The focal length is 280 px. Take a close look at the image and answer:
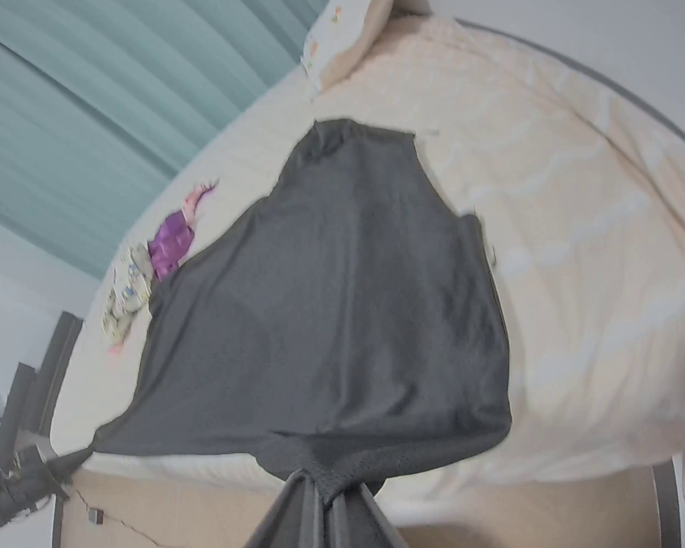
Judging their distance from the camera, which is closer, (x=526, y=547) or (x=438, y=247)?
(x=438, y=247)

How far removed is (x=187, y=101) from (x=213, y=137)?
270 mm

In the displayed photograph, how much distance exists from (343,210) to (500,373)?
24.8 centimetres

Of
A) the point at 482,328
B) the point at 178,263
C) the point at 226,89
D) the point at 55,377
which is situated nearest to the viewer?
the point at 482,328

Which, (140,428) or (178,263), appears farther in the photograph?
(178,263)

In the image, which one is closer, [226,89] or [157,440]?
[157,440]

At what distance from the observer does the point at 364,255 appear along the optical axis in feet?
0.922

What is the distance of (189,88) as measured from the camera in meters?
1.350

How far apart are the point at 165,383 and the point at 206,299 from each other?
151 mm

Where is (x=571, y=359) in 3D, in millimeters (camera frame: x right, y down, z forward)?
(140, 45, 140)

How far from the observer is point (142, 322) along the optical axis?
588 millimetres

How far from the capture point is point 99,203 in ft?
5.540

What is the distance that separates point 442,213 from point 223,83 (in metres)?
1.694

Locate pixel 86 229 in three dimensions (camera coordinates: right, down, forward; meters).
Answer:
(-2.098, -0.463, 1.812)

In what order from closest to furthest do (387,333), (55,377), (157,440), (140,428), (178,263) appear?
(387,333)
(157,440)
(140,428)
(178,263)
(55,377)

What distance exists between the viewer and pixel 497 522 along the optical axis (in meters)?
0.362

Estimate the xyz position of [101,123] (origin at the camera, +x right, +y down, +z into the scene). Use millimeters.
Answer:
(-1447, -1009, 1314)

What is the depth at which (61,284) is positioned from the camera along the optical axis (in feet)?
6.534

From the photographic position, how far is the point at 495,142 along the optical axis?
27.3 centimetres

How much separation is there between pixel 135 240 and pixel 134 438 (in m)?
1.260

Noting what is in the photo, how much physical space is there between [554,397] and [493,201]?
0.529 feet

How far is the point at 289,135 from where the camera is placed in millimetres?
614

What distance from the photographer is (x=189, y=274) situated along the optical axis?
0.503 meters
